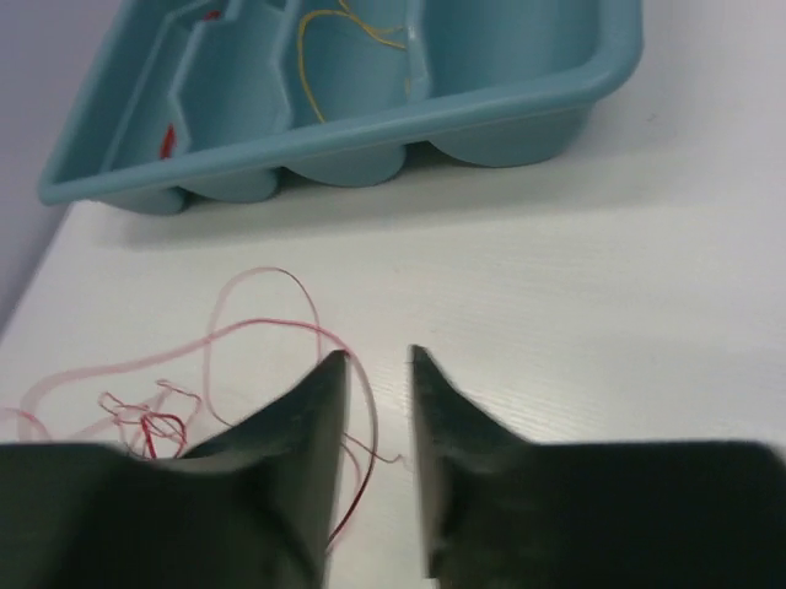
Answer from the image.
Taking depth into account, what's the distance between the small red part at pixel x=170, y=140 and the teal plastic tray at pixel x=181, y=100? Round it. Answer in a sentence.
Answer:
The teal plastic tray at pixel x=181, y=100 lies at a distance from the small red part at pixel x=170, y=140 of about 4 inches.
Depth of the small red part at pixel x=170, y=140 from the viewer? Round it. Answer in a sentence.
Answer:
Looking through the camera, the small red part at pixel x=170, y=140 is about 21 inches away.
